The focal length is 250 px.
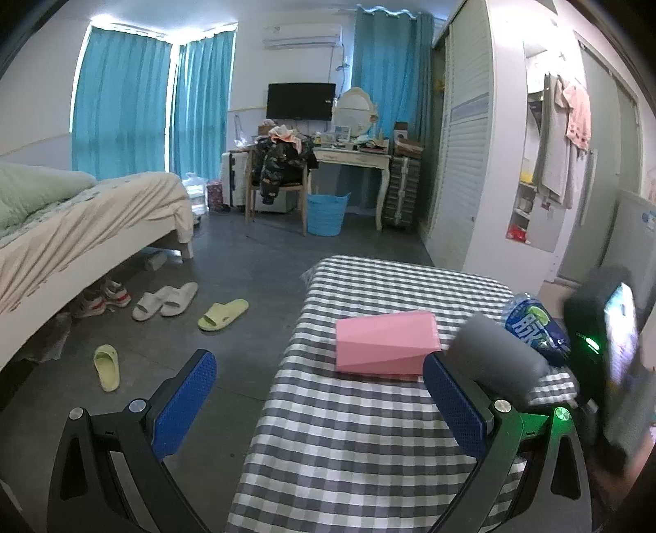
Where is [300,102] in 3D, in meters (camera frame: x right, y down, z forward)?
(-0.187, -1.823, 2.118)

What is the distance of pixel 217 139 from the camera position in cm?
258.4

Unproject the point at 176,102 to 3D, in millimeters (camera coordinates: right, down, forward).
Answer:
(-1908, -2389, 2354)

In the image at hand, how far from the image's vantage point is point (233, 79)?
2122mm

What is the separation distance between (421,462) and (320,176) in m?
2.58

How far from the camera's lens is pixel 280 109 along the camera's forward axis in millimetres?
2186

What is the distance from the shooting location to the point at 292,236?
6.345 ft

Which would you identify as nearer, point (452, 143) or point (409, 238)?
point (452, 143)

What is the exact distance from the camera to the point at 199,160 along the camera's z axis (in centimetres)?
274.3

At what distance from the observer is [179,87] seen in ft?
7.34

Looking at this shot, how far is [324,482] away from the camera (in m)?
0.14

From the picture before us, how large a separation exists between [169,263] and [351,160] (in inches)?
65.45

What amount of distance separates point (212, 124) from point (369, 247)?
97.52 inches

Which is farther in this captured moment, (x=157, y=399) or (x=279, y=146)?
(x=279, y=146)

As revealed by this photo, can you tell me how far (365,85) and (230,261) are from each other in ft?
7.05

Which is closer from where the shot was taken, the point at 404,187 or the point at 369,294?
the point at 369,294

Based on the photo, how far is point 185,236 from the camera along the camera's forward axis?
137.1 centimetres

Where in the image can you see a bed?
[81, 222]
